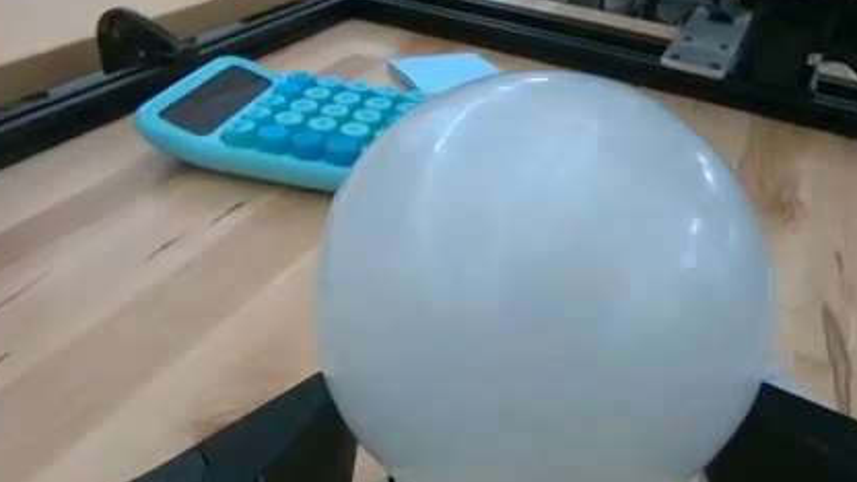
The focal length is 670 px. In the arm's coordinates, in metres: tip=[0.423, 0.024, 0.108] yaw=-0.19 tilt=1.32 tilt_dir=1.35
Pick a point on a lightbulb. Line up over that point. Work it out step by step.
Lightbulb: pixel (546, 297)
Where the gripper would land: (532, 398)
Error right in the image ≈ -0.006 m (as if seen from straight overhead; perspective puts the point's pixel right of the landing spot)
Error up in the image ≈ -0.022 m (as if seen from straight overhead; perspective puts the point's pixel above the landing spot)
Image right, in the arm's axes = (cos(yaw), sin(yaw)) = (cos(-0.19), sin(-0.19)) = (0.982, -0.189)
Image up, in the arm's axes = (-sin(yaw), cos(yaw)) = (0.189, 0.982)
Move = error right × image right + error up × image up = -0.006 × (0.982, -0.189) + (-0.022) × (0.189, 0.982) = (-0.010, -0.020) m
New position = tip + move = (0.423, 0.024) + (-0.010, -0.020) = (0.413, 0.004) m
Distance to move = √((-0.010)² + (-0.020)²) = 0.022 m
Lined up to begin with (within 0.02 m)? 0.022 ≥ 0.02, so no
